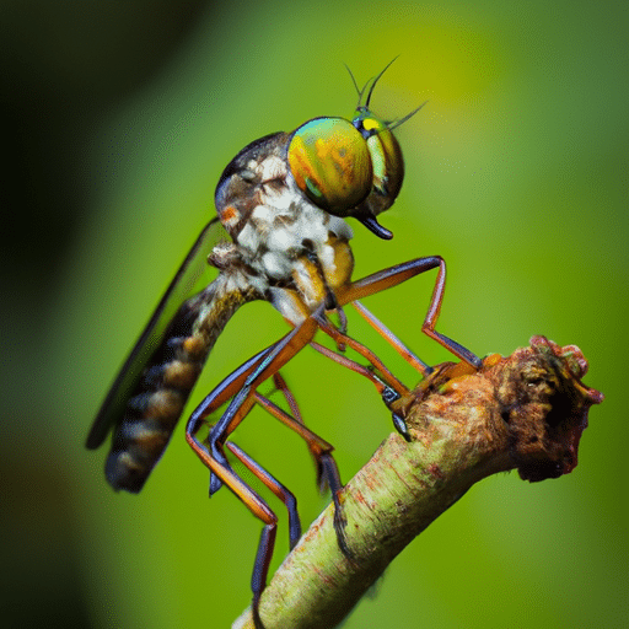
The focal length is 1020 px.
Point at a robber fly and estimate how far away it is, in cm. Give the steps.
Position in the image: (289, 275)
Edge pixels: (141, 487), (377, 79)
Size in the image = √((377 − 141)² + (487 − 79)²) = 471 px
Physical size ≈ 1.2 cm
Distance from the camera = focal length × physical size / size in the image = 1020 × 1.2 / 471 = 2.6 cm
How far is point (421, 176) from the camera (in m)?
0.027
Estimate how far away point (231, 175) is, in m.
0.026
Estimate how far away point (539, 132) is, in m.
0.027
